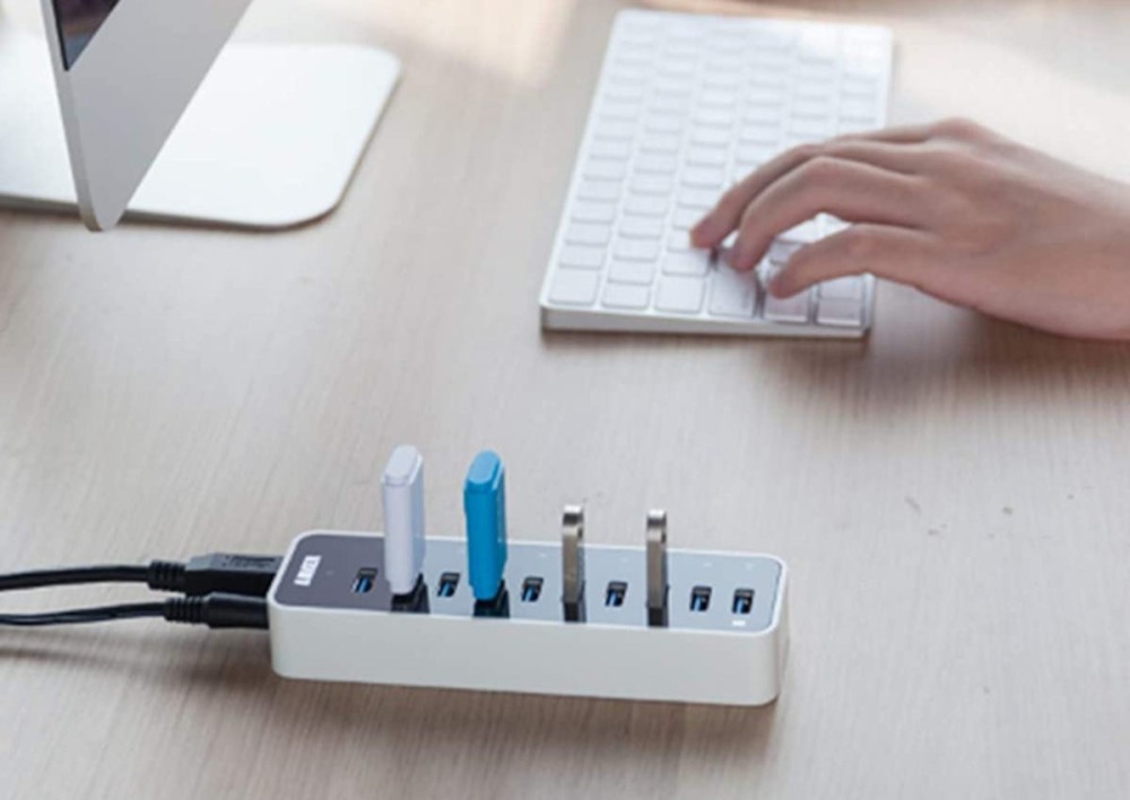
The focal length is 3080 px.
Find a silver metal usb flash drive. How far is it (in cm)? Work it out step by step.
Pixel: (657, 568)
Edges: (657, 511), (657, 626)
Apparent size = 626 - 511 = 115 px
Actual size ~ 3.5 cm
Depth = focal length * actual size / apparent size = 3080 * 3.5 / 115 = 93.7 cm
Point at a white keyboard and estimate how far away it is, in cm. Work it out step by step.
Pixel: (687, 163)
Edges: (606, 329), (799, 24)
Apparent size = sqrt((799 - 606)**2 + (329 - 24)**2) = 361 px
Actual size ~ 14.5 cm
Depth = focal length * actual size / apparent size = 3080 * 14.5 / 361 = 123.7 cm
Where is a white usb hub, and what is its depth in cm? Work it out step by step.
Pixel: (535, 626)
Edges: (272, 612), (783, 635)
Apparent size = sqrt((783 - 272)**2 + (635 - 612)**2) = 512 px
Actual size ~ 15.8 cm
Depth = focal length * actual size / apparent size = 3080 * 15.8 / 512 = 95.0 cm
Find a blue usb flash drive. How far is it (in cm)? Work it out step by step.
Pixel: (486, 524)
Edges: (485, 600), (486, 450)
Apparent size = sqrt((486 - 485)**2 + (600 - 450)**2) = 150 px
Actual size ~ 4.6 cm
Depth = focal length * actual size / apparent size = 3080 * 4.6 / 150 = 94.5 cm
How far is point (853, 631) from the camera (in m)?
0.978
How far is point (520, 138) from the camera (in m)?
1.258
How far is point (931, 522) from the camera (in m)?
1.023
